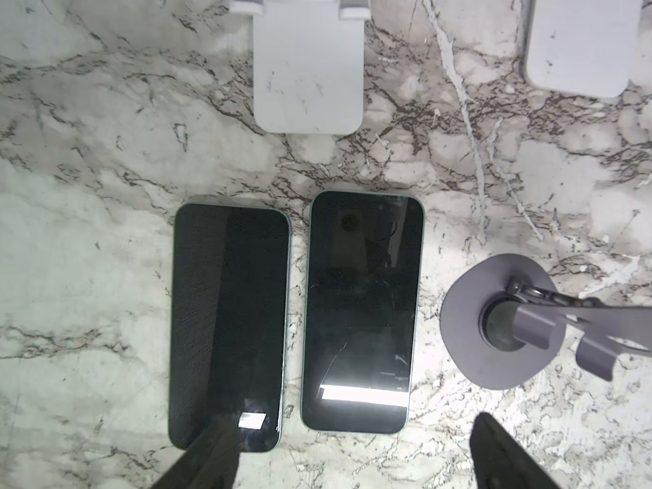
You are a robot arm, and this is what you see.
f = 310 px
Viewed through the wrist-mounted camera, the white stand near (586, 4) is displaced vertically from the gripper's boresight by thirteen centimetres up.
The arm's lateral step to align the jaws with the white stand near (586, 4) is fourteen centimetres to the right.
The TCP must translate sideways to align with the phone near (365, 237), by one centimetre to the right.
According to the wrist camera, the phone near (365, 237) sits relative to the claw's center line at one centimetre up.
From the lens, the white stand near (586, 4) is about nineteen centimetres away.
